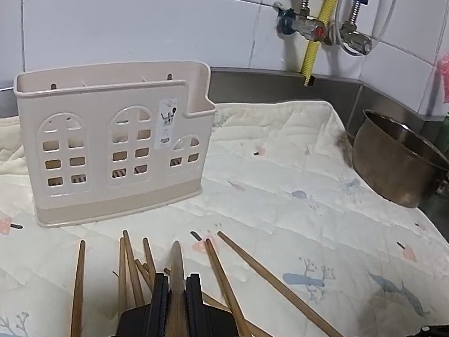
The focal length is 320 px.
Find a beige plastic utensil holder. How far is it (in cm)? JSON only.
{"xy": [113, 144], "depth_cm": 27.2}
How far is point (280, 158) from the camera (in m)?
0.467
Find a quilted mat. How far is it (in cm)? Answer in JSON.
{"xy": [278, 200], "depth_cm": 38.1}
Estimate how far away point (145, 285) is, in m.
0.263
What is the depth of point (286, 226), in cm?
34.5
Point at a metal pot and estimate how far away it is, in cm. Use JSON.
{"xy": [396, 164], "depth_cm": 38.2}
